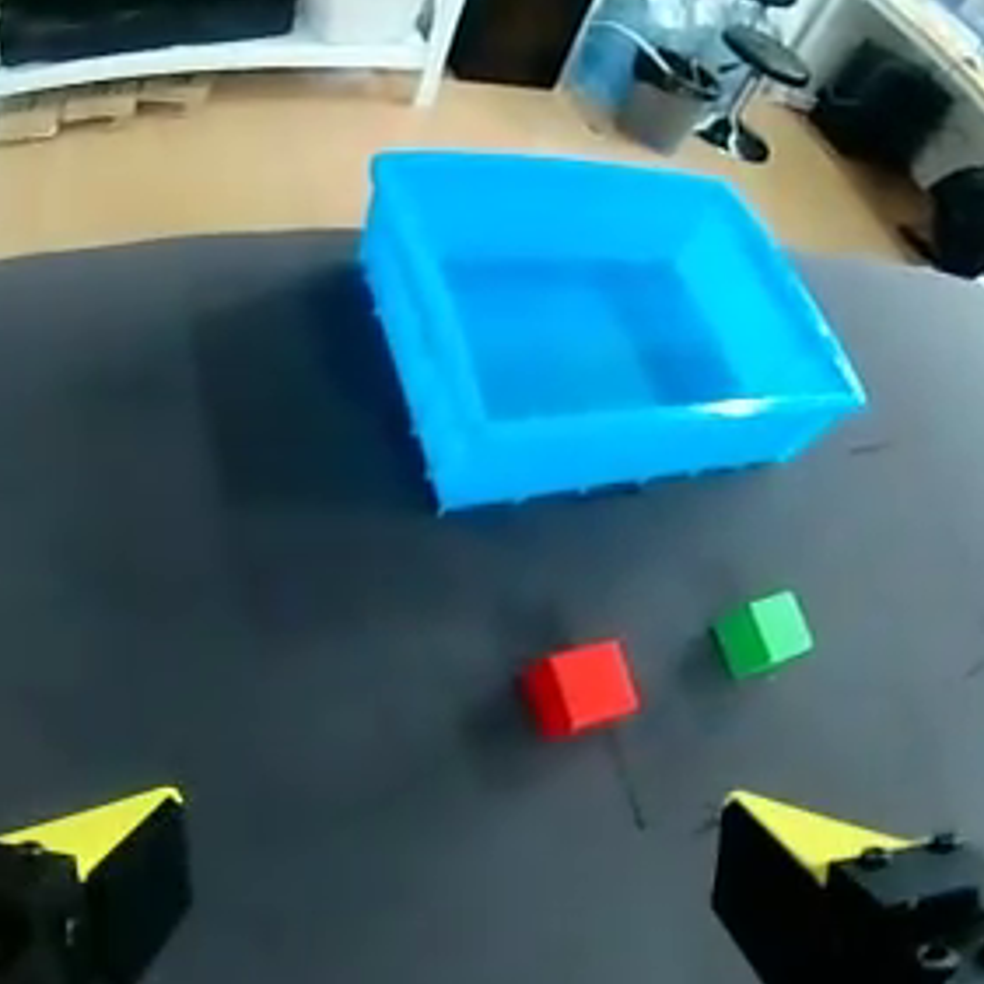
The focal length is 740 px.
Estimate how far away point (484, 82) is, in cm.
180.0
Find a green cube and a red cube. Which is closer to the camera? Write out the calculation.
Green cube: at (765, 628), depth ≈ 30.6 cm
Red cube: at (576, 691), depth ≈ 27.1 cm
Compare the depths: 27.1 < 30.6
Closer: red cube
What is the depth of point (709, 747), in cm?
30.5
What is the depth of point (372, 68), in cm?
170.7
